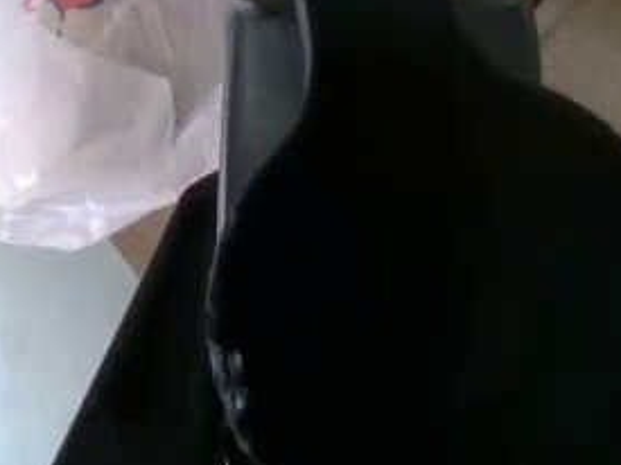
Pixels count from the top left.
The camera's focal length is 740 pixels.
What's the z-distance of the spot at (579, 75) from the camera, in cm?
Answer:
33.0 cm from the camera.
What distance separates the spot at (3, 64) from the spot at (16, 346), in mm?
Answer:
Approximately 1218 mm.
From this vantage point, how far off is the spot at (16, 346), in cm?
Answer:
About 152.6 cm.
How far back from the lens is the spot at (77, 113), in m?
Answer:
About 0.456 m.
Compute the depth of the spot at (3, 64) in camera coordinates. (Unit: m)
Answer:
0.440 m or so.
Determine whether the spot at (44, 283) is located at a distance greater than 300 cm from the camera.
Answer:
No.
